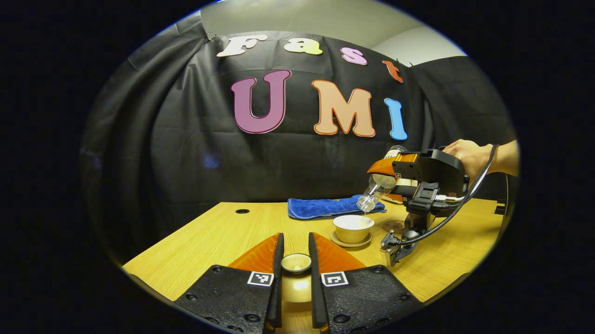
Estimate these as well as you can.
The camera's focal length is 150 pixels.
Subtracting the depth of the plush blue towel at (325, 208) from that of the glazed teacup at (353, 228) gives -199 millimeters.
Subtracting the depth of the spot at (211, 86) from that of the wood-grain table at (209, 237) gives -247 millimeters.
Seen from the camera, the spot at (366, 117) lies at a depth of 641 millimeters.
